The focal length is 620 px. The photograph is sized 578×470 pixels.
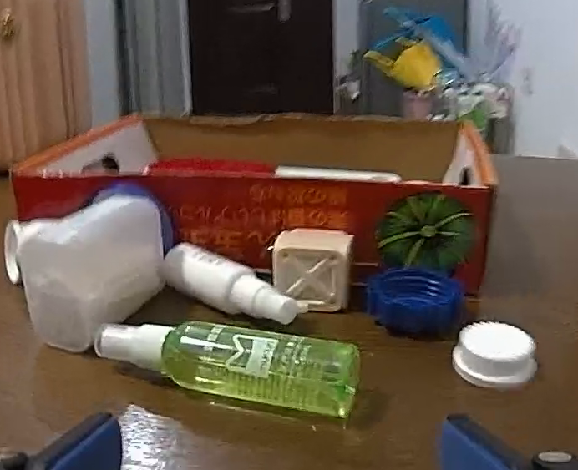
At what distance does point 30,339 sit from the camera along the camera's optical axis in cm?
33.2

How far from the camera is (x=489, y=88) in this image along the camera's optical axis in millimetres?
2052

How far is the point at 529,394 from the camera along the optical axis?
276 mm

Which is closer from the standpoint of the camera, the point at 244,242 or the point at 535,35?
the point at 244,242

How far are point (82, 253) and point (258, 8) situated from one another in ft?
15.494

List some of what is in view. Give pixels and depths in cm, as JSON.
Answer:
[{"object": "white square bottle", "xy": [90, 285], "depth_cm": 31.1}, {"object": "red cardboard box", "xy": [257, 209], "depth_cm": 38.0}, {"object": "beige cube", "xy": [313, 270], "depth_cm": 35.0}, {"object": "green spray bottle", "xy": [249, 364], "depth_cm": 26.4}, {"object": "white spray bottle", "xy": [228, 285], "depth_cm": 34.6}, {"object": "white cap", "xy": [495, 356], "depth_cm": 28.1}]

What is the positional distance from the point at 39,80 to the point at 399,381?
54.4cm

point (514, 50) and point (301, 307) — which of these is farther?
point (514, 50)

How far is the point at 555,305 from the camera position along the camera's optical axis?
0.361 metres

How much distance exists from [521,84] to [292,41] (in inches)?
121.03

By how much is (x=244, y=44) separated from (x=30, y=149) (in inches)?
171.51

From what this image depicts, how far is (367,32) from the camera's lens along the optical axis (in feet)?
10.131

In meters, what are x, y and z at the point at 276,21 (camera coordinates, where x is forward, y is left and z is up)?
(4.701, 0.100, 1.687)

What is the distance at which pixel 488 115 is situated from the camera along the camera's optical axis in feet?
6.693

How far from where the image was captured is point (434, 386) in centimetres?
28.6

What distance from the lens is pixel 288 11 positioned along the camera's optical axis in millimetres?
4669

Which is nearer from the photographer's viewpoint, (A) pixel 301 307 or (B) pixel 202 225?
(A) pixel 301 307

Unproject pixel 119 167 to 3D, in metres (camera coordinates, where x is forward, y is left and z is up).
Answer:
(0.555, 0.155, 0.063)
